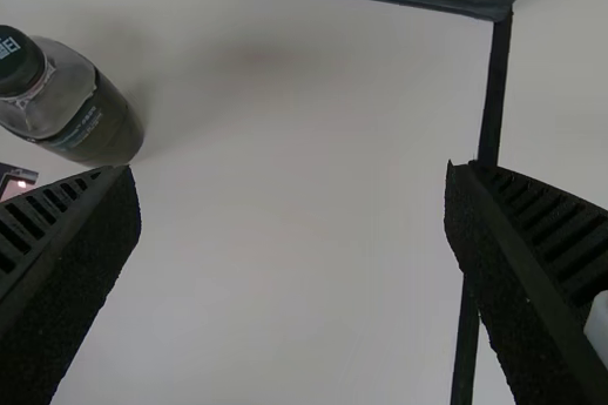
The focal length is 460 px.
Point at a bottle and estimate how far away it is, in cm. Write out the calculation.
Position in the image: (40, 88)
Opposite edges: (29, 140), (73, 51)
Size in the image = sqrt((73 - 29)^2 + (140 - 51)^2) = 99 px
Physical size ≈ 6.4 cm
Depth = focal length * physical size / size in the image = 460 * 6.4 / 99 = 29.7 cm
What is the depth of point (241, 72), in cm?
43.8
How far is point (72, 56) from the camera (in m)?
0.301
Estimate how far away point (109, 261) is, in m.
0.100
